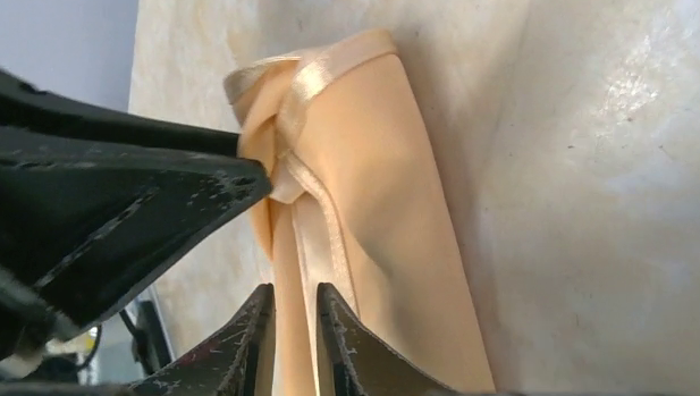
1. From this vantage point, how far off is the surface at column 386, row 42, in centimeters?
14.4 centimeters
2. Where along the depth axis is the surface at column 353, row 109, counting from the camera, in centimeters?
14.0 centimeters
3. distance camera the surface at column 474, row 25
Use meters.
0.132 meters
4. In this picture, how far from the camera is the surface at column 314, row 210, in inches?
6.8 inches
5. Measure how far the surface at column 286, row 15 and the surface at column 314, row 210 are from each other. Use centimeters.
9.0 centimeters
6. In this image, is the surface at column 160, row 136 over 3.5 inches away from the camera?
Yep
